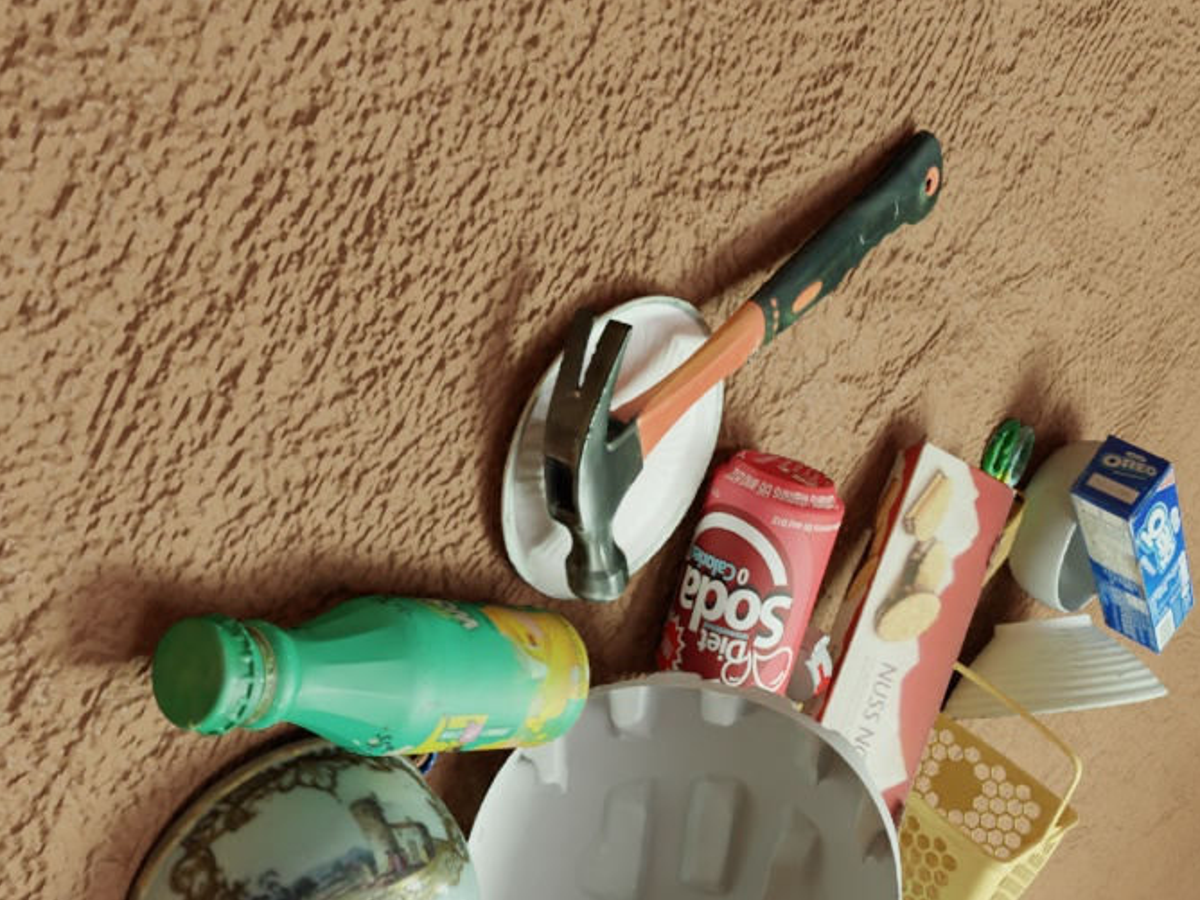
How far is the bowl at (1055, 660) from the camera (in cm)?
128.8
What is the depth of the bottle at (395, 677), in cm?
69.8
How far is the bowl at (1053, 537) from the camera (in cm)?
126.2
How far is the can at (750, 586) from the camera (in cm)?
90.6
